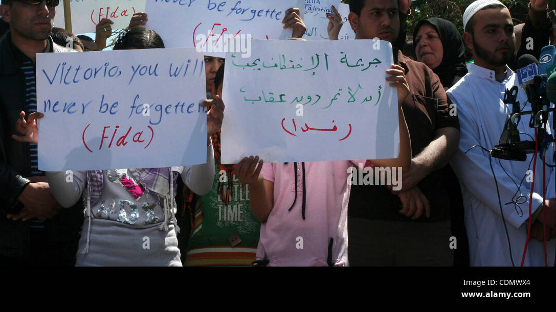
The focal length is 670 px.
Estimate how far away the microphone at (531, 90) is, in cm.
276.2
